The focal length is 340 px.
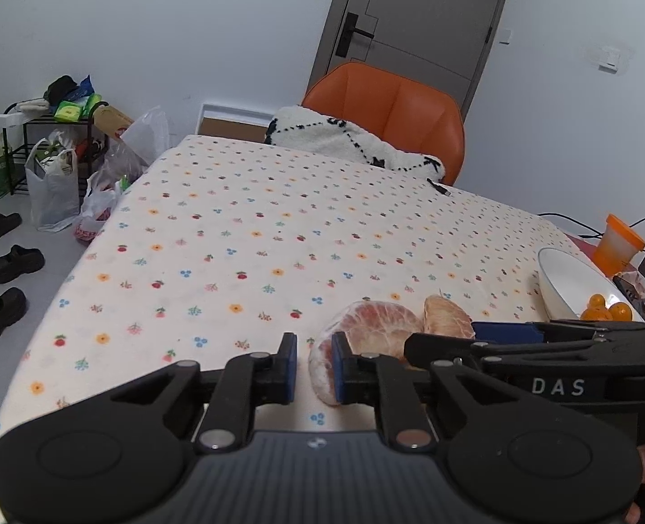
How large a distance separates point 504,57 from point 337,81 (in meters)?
1.135

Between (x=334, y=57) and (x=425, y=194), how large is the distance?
1.298 m

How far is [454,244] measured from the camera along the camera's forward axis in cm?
35.7

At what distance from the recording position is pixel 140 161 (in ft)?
4.356

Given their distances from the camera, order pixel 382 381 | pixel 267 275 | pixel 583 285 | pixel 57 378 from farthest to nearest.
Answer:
pixel 583 285
pixel 267 275
pixel 57 378
pixel 382 381

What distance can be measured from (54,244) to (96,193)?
0.989 feet

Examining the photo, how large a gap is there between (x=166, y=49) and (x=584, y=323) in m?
1.764

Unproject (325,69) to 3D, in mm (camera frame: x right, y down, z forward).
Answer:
(17, -934, 1441)

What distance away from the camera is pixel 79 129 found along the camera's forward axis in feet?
3.968

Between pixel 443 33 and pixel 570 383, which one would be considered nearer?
pixel 570 383

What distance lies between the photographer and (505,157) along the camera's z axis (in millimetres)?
1349

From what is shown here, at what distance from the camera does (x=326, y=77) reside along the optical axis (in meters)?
0.868

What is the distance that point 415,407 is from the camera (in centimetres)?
7.3

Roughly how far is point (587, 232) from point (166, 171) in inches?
48.88

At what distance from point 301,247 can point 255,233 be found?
39 mm

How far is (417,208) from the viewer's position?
0.413m

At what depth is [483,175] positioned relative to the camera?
1.502 meters

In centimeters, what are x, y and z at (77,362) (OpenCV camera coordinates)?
(-12.3, 5.1, 13.0)

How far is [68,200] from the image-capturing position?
118.0cm

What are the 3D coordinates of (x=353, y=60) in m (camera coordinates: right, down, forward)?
(0.156, -0.986, 1.425)

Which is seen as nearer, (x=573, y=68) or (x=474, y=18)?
(x=573, y=68)

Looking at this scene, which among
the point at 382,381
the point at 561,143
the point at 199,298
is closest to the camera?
the point at 382,381

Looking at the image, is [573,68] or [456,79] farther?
[456,79]
